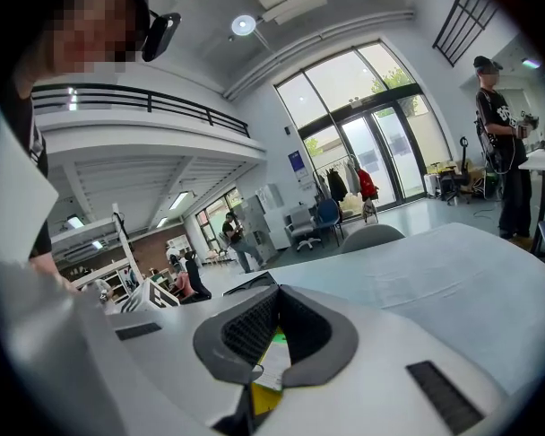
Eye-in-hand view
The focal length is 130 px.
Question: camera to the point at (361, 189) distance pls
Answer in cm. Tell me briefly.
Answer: Measured from the camera, the point at (361, 189) is 254.0 cm away.

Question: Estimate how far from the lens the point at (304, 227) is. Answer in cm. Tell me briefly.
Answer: The point at (304, 227) lies at roughly 279.0 cm from the camera.

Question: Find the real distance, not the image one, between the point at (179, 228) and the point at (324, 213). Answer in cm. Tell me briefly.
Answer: Measured point to point, the point at (179, 228) and the point at (324, 213) are 610.9 cm apart.

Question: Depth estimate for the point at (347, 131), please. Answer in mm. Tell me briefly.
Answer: Seen from the camera, the point at (347, 131) lies at a depth of 2809 mm.

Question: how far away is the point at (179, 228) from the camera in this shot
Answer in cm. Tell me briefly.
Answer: The estimated depth of the point at (179, 228) from the camera is 554.7 cm.

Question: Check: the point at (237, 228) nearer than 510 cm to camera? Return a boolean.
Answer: True

